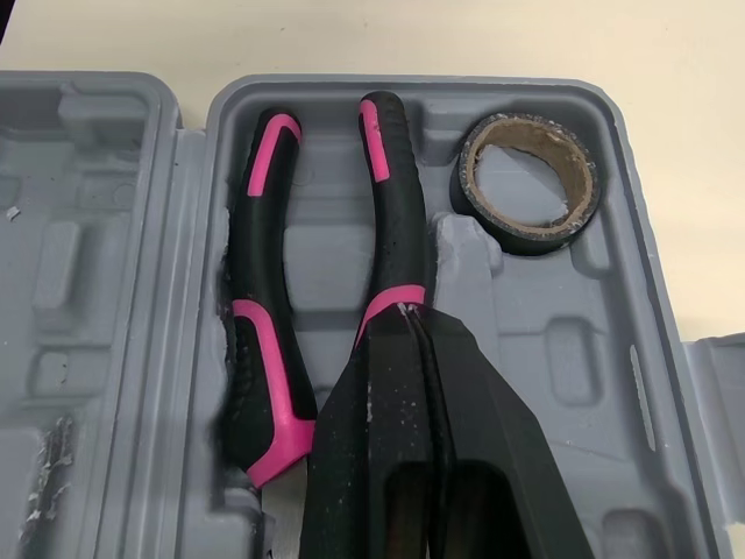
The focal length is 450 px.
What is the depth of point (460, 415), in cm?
6.1
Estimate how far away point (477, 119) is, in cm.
13.4
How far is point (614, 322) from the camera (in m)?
0.121
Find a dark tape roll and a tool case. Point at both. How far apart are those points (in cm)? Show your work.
Dark tape roll: pixel (533, 134), depth ≈ 13.4 cm
Tool case: pixel (114, 302), depth ≈ 11.7 cm
Difference in the image plane ≈ 12.5 cm
Depth difference = 13.4 − 11.7 = 1.7 cm
Straight-line distance = √(difference in the image plane² + depth difference²) = √(12.5² + 1.7²) = 12.6 cm
